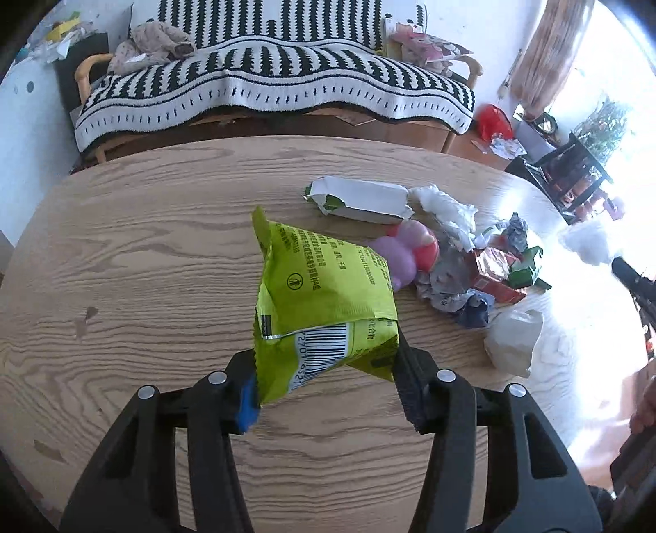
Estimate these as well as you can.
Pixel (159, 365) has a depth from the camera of 16.1 cm.
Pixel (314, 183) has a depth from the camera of 24.7 cm.
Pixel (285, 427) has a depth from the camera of 15.6 cm.
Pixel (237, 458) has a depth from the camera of 13.6 cm.
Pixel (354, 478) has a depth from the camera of 13.9 cm.
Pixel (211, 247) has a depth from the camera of 22.8 cm.
